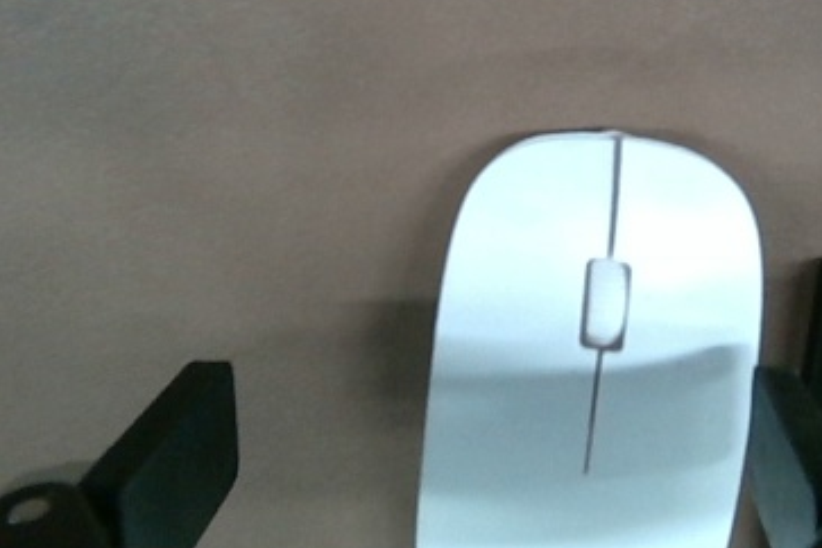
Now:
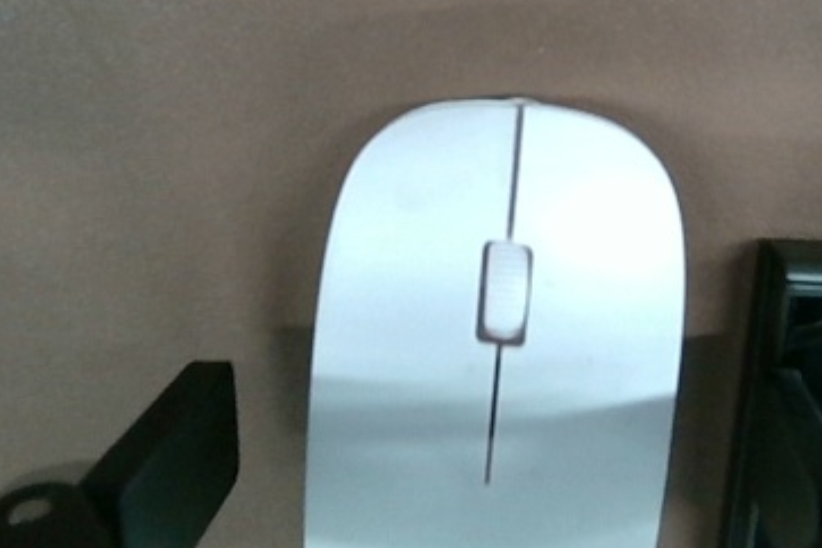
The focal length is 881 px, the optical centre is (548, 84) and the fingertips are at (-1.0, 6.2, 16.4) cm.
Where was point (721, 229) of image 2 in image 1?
[786, 249]
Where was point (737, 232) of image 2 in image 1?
[800, 251]
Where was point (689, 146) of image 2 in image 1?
[760, 172]
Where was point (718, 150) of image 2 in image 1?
[786, 177]
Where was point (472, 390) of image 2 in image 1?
[574, 390]
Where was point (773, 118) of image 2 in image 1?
out of view
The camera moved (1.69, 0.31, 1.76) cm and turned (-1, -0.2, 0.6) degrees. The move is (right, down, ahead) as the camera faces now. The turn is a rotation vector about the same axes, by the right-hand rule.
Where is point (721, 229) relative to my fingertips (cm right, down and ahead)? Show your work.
Match in image 1: (786, 249)
Lens distortion: small
Without the rotation = (786, 249) rotated by (1, 0.2, -0.6) degrees = (790, 231)
Disparity in x = 790 - 721 = 69 px
Pixels from centre = 790 - 548 = 242 px
Depth = (focal length × move right - pixels from centre × move ahead) / disparity = (881 × 1.69 - 242 × 1.76) / 69 = (1488.89 - 425.92) / 69 = 1062.97 / 69 = 15.4 cm
Right of the camera = (x - centre x) × depth / focal length = (721 - 548) × 15.4 / 881 = 3.0 cm
Down from the camera = (y - centre y) × depth / focal length = (229 - 84) × 15.4 / 881 = 2.5 cm
Offset = (right, down, depth) - fingertips = (3.0, 2.5, 15.4) - (-1.0, 6.2, 16.4) = (4.0, -3.7, -1.0) cm
Would the fingertips close on that exact spot? no
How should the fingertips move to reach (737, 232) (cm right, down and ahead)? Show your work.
Match in image 1: (800, 251)
Lens distortion: small
Without the rotation = (800, 251) rotated by (1, 0.2, -0.6) degrees = (804, 233)
Disparity in x = 804 - 737 = 67 px
Pixels from centre = 804 - 548 = 256 px
Depth = (focal length × move right - pixels from centre × move ahead) / disparity = (881 × 1.69 - 256 × 1.76) / 67 = (1488.89 - 450.56) / 67 = 1038.33 / 67 = 15.5 cm
Right of the camera = (x - centre x) × depth / focal length = (737 - 548) × 15.5 / 881 = 3.3 cm
Down from the camera = (y - centre y) × depth / focal length = (232 - 84) × 15.5 / 881 = 2.6 cm
Offset = (right, down, depth) - fingertips = (3.3, 2.6, 15.5) - (-1.0, 6.2, 16.4) = (4.3, -3.6, -0.9) cm
Would the fingertips close on that exact spot? no
